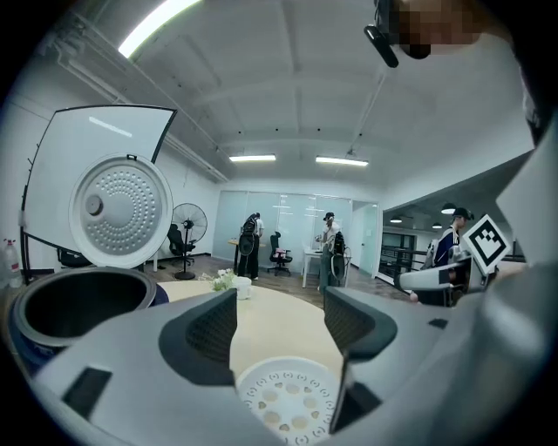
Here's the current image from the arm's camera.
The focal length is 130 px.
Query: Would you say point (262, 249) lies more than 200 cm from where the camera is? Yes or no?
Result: Yes.
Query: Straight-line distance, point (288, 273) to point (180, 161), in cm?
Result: Around 416.8 cm.
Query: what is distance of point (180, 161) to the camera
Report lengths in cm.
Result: I'd say 276.2 cm.
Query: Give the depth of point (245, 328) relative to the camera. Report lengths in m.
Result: About 0.370 m from the camera.
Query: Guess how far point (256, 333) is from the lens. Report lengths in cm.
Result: It's roughly 35.6 cm from the lens.
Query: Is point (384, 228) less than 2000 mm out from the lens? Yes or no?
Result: No.
